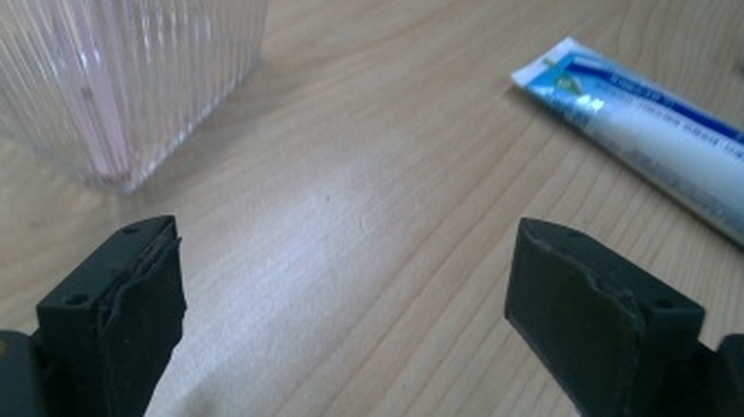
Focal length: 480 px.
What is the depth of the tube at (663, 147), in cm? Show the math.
Actual span: about 3.6 cm
Edge pixels: (644, 176), (693, 106)
Apparent span = sqrt((693 - 644)^2 + (176 - 106)^2) = 85 px
Distance = focal length * actual span / apparent span = 480 * 3.6 / 85 = 20.3 cm
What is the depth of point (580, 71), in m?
0.228
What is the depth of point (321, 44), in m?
0.227
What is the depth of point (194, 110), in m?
0.185
